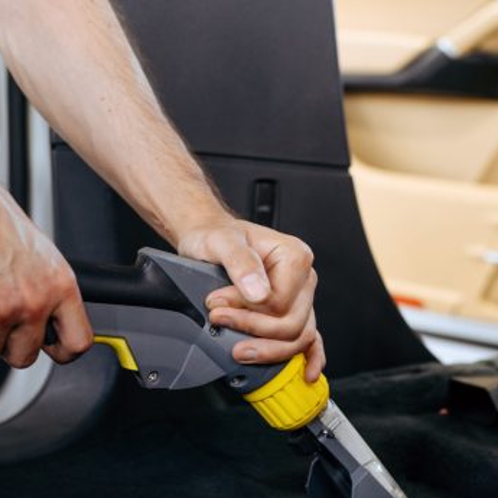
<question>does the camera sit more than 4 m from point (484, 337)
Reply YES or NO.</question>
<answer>NO</answer>
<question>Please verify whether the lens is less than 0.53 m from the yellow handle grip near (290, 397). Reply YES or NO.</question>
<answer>NO</answer>
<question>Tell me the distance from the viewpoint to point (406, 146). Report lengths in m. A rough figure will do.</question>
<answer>2.6</answer>
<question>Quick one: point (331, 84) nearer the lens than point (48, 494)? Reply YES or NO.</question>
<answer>NO</answer>
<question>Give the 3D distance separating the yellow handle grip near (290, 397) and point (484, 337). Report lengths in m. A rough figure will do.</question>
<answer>1.5</answer>
